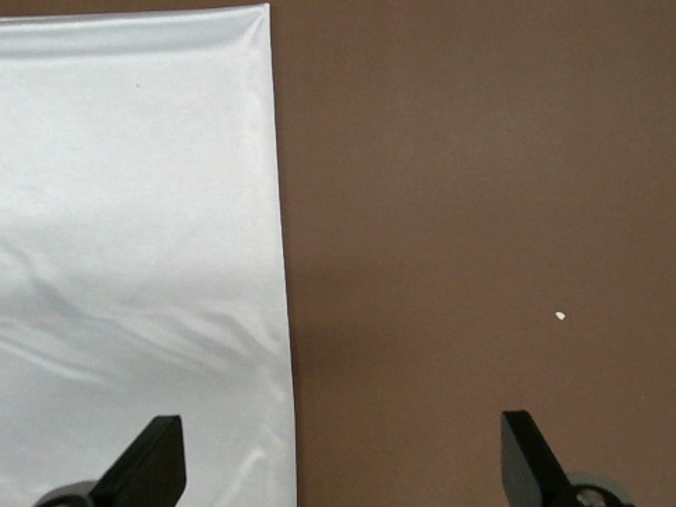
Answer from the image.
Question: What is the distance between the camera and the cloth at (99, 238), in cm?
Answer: Maybe 61.7 cm.

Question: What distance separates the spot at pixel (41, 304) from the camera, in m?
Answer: 0.631 m, roughly.

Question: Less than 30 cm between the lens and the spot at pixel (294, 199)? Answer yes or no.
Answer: No.

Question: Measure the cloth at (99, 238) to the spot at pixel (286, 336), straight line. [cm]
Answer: Approximately 23.4 cm.

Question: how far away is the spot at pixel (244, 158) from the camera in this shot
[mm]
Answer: Maybe 594 mm.

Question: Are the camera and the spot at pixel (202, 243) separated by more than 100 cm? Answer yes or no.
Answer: No.

